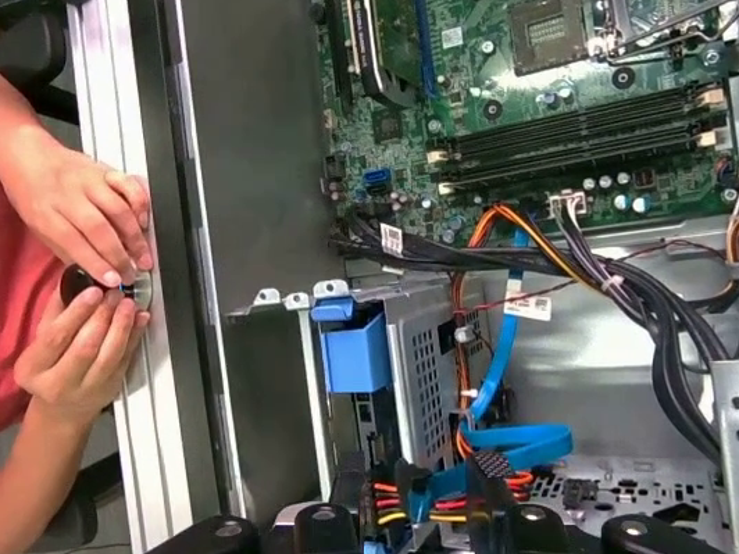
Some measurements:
Work out how far the spot at pixel 536,135 is from the camera's viewpoint. (Unit: millimeters) A rough figure will do. 320 millimeters
the depth at the spot at pixel 20,378? (Unit: millimeters) A rough figure will do. 473 millimeters
For the spot at pixel 293,132 and the spot at pixel 224,308, which is farther from the camera? the spot at pixel 293,132
how far is it the spot at pixel 289,43 to the spot at pixel 536,135
(Unit: millimeters) A rough figure will do. 173 millimeters
How much extra distance from the camera does the spot at pixel 416,34 have compared with the spot at pixel 252,507? (Unit: millimeters) A rough figure will do. 72 millimeters
How far from the camera would you say the spot at pixel 289,43 is? (Unit: millimeters) A rough figure will do. 362 millimeters
What's the straight distance from the spot at pixel 20,378 over to the spot at pixel 252,507? (Unit: millimeters) A rough figure will do. 318 millimeters
